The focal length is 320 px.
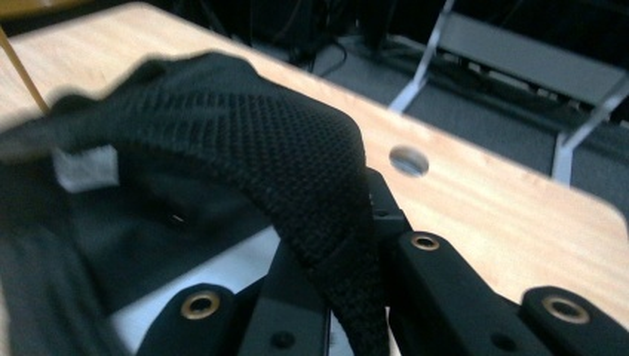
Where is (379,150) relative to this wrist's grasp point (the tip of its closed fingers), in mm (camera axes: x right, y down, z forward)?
(72, -40, 287)

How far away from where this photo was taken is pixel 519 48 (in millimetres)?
1375

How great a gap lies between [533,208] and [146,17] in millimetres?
655

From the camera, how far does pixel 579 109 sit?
1.721 m

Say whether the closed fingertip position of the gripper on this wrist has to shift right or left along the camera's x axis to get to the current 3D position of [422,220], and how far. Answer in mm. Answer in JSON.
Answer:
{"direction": "right", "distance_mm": 103}

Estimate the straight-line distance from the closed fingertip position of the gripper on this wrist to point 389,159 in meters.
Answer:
0.293

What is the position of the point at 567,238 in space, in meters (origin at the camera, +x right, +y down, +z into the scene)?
(0.273, 0.065, 0.344)

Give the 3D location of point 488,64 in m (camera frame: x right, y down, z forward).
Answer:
(0.811, -0.525, 1.486)

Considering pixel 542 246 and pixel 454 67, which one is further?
pixel 454 67

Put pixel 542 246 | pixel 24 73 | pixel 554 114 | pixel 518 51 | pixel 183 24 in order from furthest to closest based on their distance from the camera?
1. pixel 554 114
2. pixel 518 51
3. pixel 183 24
4. pixel 542 246
5. pixel 24 73

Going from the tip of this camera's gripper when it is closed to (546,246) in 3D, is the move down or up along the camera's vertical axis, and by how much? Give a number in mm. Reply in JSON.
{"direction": "down", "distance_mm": 66}

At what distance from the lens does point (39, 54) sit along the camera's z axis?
17.28 inches

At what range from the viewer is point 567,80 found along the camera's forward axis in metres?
1.360

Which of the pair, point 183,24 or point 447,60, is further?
point 447,60

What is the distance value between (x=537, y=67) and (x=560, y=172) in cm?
46.4

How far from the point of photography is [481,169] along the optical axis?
15.79 inches

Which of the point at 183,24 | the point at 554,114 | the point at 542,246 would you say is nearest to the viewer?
the point at 542,246

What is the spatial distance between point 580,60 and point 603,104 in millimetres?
204

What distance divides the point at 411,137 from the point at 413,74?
4.981 feet

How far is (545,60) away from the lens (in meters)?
1.354

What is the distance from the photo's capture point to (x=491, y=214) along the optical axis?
353mm

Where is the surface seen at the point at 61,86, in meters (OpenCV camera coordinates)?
(-0.315, -0.113, 0.399)

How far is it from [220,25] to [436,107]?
1106 millimetres

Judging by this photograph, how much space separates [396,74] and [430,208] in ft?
5.175

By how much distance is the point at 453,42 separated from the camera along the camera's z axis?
4.860ft

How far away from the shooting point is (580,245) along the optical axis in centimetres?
34.0

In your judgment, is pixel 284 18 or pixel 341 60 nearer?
pixel 284 18
